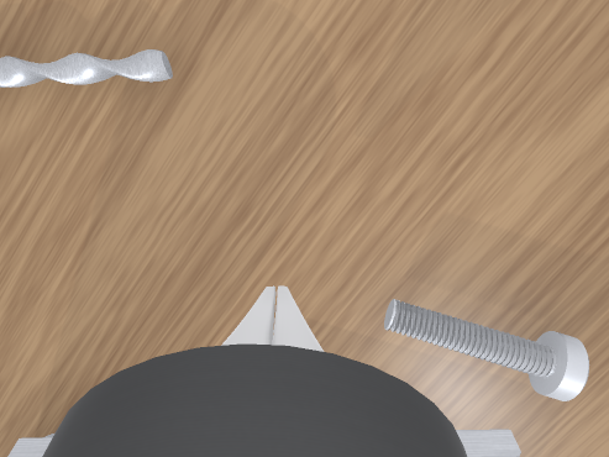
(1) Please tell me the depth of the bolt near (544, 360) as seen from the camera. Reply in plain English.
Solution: The depth is 14.8 cm.
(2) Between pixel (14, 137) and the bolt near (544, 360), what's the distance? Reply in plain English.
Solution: I'd say 21.3 cm.
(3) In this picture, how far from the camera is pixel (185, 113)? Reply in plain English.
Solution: 15.7 cm.
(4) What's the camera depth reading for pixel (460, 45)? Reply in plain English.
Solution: Somewhere near 14.4 cm.
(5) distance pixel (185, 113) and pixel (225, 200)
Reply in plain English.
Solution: Around 3.5 cm, point to point.
